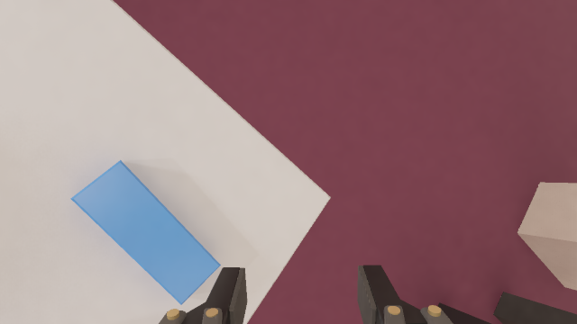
How far from the camera would you say the block at (147, 231) is? -> approximately 24.5 centimeters
does the camera sit more than 17 centimeters from the spot at pixel (209, 247) -> yes
Can you tell how far the spot at pixel (26, 29) is from the camera? -> approximately 23.7 centimeters
From this vantage point, how far off is the spot at pixel (446, 93)? -> approximately 169.6 centimeters
